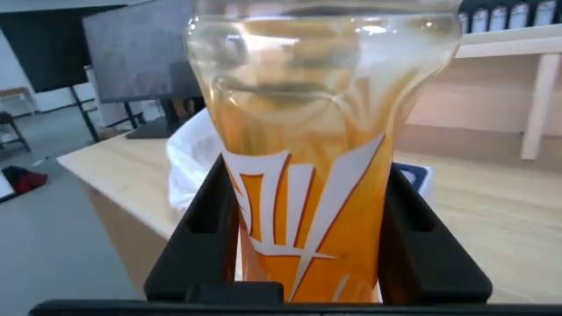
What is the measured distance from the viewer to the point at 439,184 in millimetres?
430

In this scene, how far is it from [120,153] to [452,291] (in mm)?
977

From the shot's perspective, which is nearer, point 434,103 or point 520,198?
point 520,198

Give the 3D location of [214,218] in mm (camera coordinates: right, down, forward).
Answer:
(-20, 19, 88)

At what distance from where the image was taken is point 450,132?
22.44 inches

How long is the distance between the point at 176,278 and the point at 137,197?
58.3cm

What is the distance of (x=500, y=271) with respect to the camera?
0.927 feet

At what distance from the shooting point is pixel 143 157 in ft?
2.593

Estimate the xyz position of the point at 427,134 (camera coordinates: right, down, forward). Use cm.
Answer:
(30.0, -4.7, 58.0)

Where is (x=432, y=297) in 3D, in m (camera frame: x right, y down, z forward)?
(0.034, 0.031, 0.063)

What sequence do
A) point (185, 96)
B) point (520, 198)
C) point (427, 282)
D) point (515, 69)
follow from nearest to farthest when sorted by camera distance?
point (427, 282), point (520, 198), point (515, 69), point (185, 96)

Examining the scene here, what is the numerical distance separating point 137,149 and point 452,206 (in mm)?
830

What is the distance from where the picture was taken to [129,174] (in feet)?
2.309

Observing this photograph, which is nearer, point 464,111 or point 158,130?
point 464,111

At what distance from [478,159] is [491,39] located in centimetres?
18.5

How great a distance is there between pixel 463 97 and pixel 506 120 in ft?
0.272

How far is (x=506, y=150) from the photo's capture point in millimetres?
473

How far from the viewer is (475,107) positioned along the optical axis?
21.45 inches

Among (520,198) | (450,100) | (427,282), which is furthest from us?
(450,100)

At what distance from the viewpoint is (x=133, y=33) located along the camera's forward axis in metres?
0.918

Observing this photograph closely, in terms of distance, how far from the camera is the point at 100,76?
1014mm

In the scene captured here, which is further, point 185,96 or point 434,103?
point 185,96

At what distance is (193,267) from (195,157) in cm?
50.1
